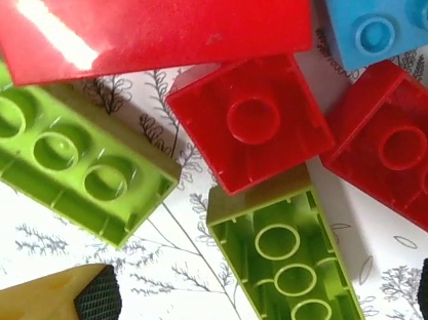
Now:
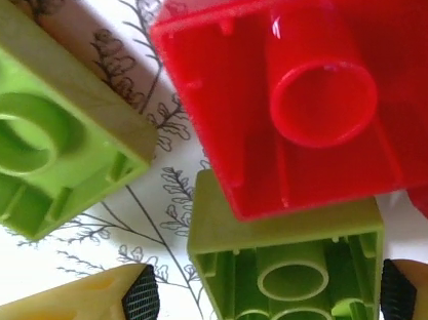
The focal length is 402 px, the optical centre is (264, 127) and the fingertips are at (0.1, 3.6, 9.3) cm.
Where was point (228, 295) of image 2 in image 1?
[243, 265]
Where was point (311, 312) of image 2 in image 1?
[299, 267]
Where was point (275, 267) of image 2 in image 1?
[263, 231]
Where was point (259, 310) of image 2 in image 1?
[268, 279]
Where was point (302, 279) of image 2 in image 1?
[285, 243]
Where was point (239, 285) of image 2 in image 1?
[251, 260]
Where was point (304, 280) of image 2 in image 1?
[287, 243]
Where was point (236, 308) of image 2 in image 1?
[251, 275]
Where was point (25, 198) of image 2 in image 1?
[110, 223]
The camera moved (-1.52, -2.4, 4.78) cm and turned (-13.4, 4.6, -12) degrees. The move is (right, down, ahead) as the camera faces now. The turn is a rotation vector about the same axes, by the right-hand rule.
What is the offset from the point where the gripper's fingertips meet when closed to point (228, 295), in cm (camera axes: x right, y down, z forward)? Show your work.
In image 1: (243, 265)
Lens distortion: small
Without the rotation = (243, 265) rotated by (13.4, -4.6, 12) degrees = (195, 157)
Parallax in y = 157 - 295 = -138 px
Pixels from centre = 157 - 127 = 30 px
Depth = (focal length * move down - pixels from centre * move ahead) / parallax = (402 * (-2.4) - 30 * 4.78) / (-138) = (-964.8 - 143.4) / (-138) = -1108.2 / (-138) = 8.0 cm
Right of the camera = (x - centre x) * depth / focal length = (228 - 264) * 8.0 / 402 = -0.7 cm
Down from the camera = (y - centre y) * depth / focal length = (295 - 127) * 8.0 / 402 = 3.3 cm
Offset = (right, down, depth) - fingertips = (-0.7, 3.3, 8.0) - (0.1, 3.6, 9.3) = (-0.8, -0.3, -1.3) cm
Between the fingers? yes
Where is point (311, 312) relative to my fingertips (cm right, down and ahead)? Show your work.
In image 1: (299, 267)
Lens distortion: small
Without the rotation = (299, 267) rotated by (13.4, -4.6, 12) degrees = (247, 169)
Parallax in y = 169 - 312 = -143 px
Pixels from centre = 169 - 127 = 42 px
Depth = (focal length * move down - pixels from centre * move ahead) / parallax = (402 * (-2.4) - 42 * 4.78) / (-143) = (-964.8 - 200.76) / (-143) = -1165.56 / (-143) = 8.2 cm
Right of the camera = (x - centre x) * depth / focal length = (311 - 264) * 8.2 / 402 = 1.0 cm
Down from the camera = (y - centre y) * depth / focal length = (312 - 127) * 8.2 / 402 = 3.8 cm
Offset = (right, down, depth) - fingertips = (1.0, 3.8, 8.2) - (0.1, 3.6, 9.3) = (0.9, 0.2, -1.1) cm
Between the fingers? yes
